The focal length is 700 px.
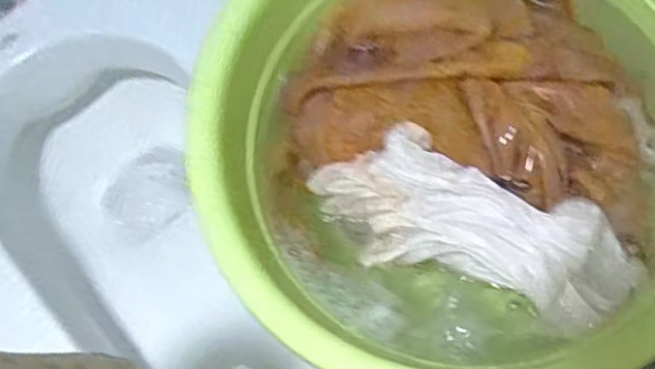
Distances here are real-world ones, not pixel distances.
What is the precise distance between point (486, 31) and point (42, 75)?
18.53 inches

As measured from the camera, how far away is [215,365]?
28.86 inches

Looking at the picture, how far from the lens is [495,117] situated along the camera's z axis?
1.711 ft

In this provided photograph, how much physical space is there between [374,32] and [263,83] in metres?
0.095

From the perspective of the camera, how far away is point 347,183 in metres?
0.530

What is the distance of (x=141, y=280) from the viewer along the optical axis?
76.8cm

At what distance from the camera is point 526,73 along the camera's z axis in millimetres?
524

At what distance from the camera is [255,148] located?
1.851 feet

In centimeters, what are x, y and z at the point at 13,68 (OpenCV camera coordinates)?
(-28.7, -10.5, 77.9)

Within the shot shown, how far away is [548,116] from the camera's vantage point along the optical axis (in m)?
0.529

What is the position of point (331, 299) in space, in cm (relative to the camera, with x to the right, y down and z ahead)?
(0.5, 8.3, 50.9)

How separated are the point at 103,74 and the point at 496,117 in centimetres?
48.1

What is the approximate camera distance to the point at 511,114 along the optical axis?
52.2cm

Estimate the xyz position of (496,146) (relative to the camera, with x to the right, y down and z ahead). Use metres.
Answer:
(0.127, -0.029, 0.516)

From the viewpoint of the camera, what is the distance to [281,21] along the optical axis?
0.565m

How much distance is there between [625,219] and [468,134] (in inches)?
5.34

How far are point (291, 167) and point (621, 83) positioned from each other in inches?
10.75
